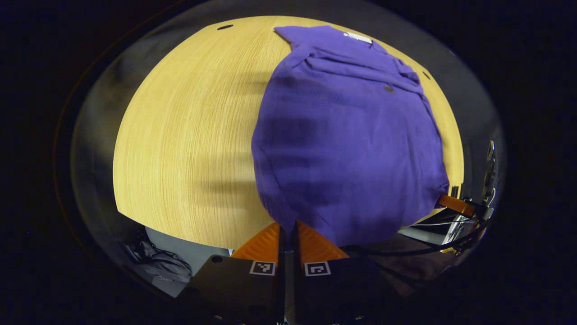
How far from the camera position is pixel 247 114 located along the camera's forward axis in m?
0.17

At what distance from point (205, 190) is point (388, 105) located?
332 mm

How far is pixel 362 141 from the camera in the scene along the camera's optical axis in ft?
0.59

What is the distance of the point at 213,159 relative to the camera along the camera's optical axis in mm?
169

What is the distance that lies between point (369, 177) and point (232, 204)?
18.9 cm

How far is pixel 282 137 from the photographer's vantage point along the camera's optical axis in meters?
0.17

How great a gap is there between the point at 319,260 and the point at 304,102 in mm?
197

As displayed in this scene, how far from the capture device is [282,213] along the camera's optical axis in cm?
15.2

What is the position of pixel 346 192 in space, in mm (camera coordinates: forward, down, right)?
(175, 40, 77)

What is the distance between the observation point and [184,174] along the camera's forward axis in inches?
6.46

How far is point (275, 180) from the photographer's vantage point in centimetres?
16.8

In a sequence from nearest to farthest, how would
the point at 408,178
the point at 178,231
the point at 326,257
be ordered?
the point at 326,257 → the point at 178,231 → the point at 408,178

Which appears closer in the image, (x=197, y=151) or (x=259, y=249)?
(x=259, y=249)

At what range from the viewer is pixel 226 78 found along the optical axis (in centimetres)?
17.7

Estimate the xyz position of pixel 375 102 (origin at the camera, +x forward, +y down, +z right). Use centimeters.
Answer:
(18.8, -11.9, 14.8)

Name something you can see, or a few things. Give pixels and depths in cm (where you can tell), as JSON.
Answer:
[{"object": "wooden table", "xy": [189, 135], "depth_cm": 16.7}, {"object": "white neck label", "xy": [358, 37]}, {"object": "purple garment", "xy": [347, 149], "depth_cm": 17.7}]

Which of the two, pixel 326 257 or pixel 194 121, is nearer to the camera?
pixel 326 257

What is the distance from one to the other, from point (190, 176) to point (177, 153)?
0.150ft
